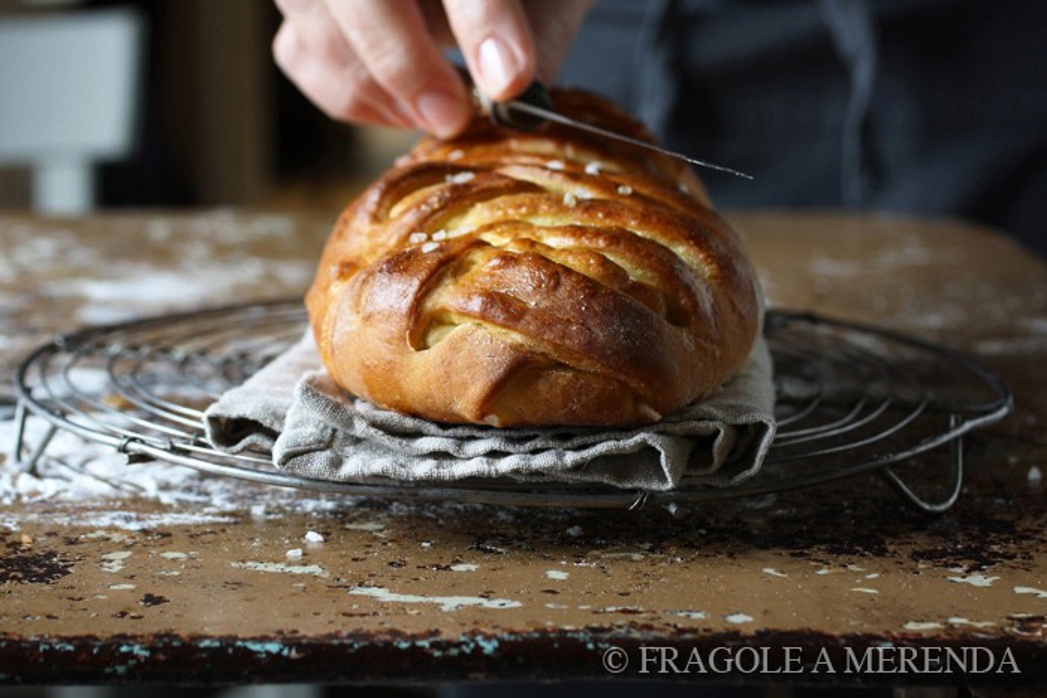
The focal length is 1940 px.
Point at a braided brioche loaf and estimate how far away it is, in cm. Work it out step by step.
Location: (536, 278)
Opposite edges: (311, 287), (751, 274)
Span in pixels = √((751 − 311)² + (287 − 274)²) = 440 px
Actual span ≈ 13.4 cm
Distance from the camera = focal length × actual span ÷ span in pixels = 1940 × 13.4 ÷ 440 = 59.1 cm
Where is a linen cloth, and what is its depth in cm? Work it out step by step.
Location: (486, 450)
Opposite edges: (204, 419), (769, 446)
Span in pixels = √((769 − 204)² + (446 − 419)²) = 566 px
Actual span ≈ 16.5 cm
Distance from the camera = focal length × actual span ÷ span in pixels = 1940 × 16.5 ÷ 566 = 56.6 cm
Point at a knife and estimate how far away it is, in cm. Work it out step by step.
Location: (543, 111)
Opposite edges: (474, 93), (750, 177)
Span in pixels = √((750 − 474)² + (177 − 93)²) = 288 px
Actual span ≈ 9.9 cm
Distance from the camera = focal length × actual span ÷ span in pixels = 1940 × 9.9 ÷ 288 = 66.7 cm
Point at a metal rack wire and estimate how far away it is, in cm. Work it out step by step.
Location: (812, 383)
Opposite edges: (20, 390), (1007, 413)
Span in pixels = √((1007 − 20)² + (413 − 390)²) = 987 px
Actual span ≈ 34.6 cm
Distance from the camera = focal length × actual span ÷ span in pixels = 1940 × 34.6 ÷ 987 = 68.0 cm
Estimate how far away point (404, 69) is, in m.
0.67
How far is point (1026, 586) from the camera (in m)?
0.53
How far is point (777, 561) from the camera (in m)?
0.54
